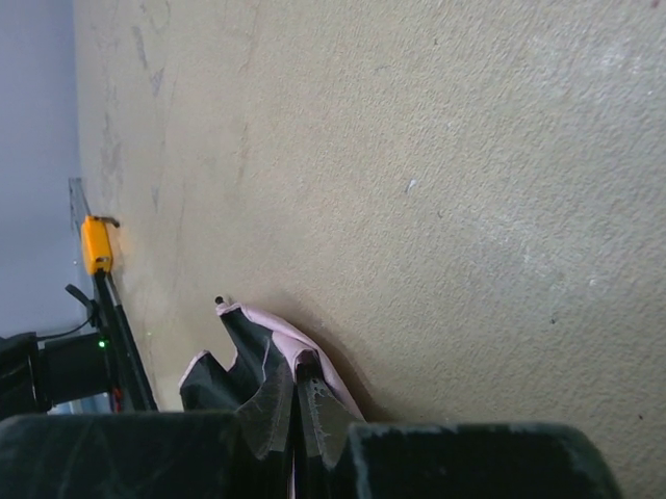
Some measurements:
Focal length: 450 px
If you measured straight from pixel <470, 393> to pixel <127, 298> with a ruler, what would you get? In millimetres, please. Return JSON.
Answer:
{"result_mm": 382}
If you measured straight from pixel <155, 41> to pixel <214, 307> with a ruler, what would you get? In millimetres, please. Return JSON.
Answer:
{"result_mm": 154}
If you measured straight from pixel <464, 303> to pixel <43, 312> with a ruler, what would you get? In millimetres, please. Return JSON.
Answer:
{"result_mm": 801}
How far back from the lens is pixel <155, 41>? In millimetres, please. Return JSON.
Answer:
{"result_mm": 248}
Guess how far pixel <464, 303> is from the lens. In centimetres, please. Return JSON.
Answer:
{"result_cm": 9.7}
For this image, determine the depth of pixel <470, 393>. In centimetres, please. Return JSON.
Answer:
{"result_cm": 9.9}
